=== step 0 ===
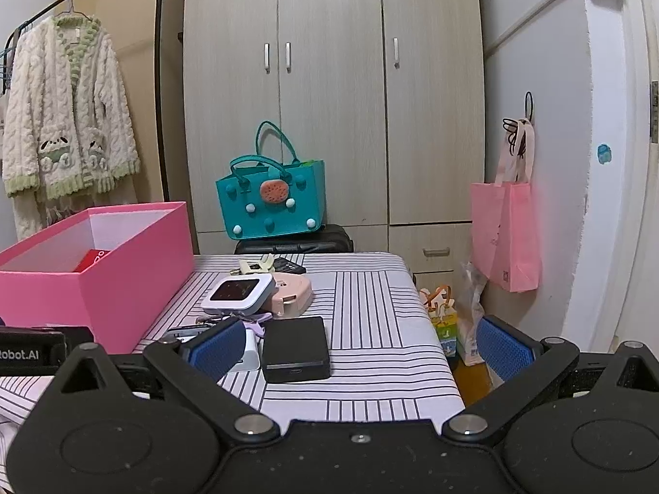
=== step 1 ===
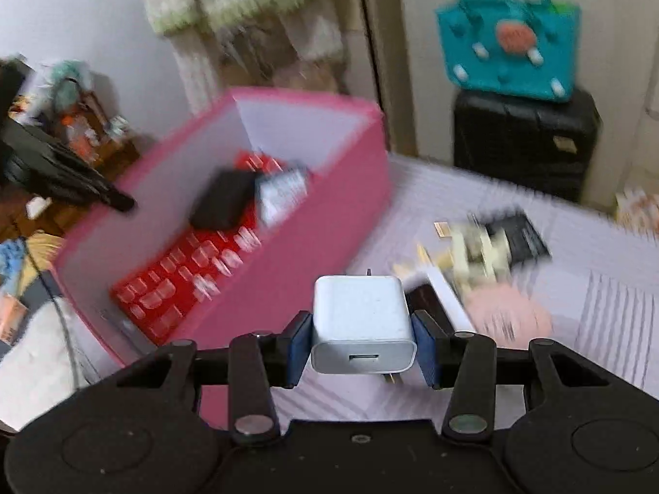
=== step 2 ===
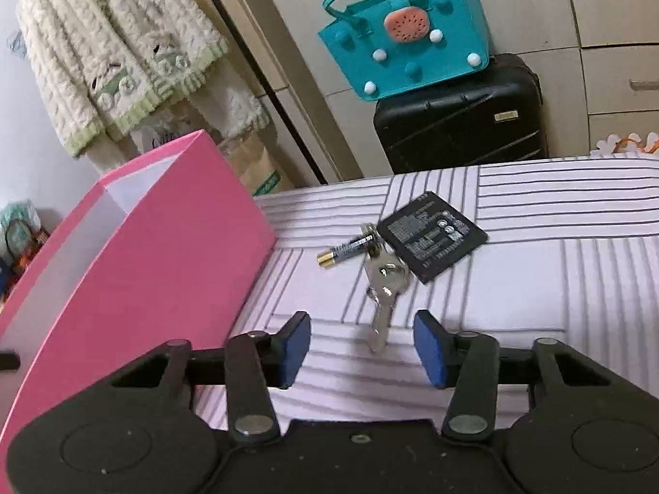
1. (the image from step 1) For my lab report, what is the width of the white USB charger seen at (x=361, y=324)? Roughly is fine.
Around 4 cm.
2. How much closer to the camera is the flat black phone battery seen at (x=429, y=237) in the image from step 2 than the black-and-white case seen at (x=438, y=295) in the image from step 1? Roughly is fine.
4 cm.
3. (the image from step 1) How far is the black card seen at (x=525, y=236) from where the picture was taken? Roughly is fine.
Around 32 cm.
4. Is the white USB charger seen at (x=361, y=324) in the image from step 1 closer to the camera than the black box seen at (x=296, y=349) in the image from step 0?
Yes.
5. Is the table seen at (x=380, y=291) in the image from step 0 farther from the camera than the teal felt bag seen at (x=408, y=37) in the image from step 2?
No.
